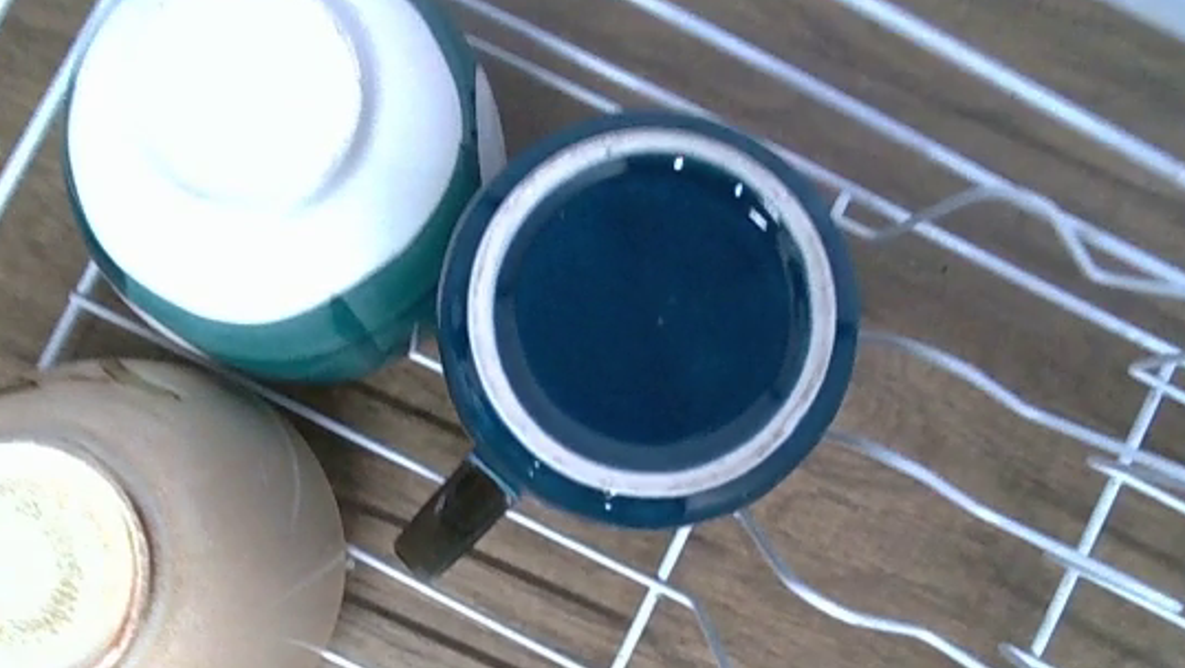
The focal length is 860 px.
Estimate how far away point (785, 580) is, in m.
0.270
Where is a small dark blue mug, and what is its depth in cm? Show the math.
Position in the image: (650, 294)
Edge pixels: (444, 362), (854, 278)
Size in the image = √((854 − 444)² + (362 − 278)²) = 419 px
Physical size ≈ 7.8 cm
Distance = focal length × physical size ÷ size in the image = 860 × 7.8 ÷ 419 = 16.0 cm
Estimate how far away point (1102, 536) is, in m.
0.276
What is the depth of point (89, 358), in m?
0.263
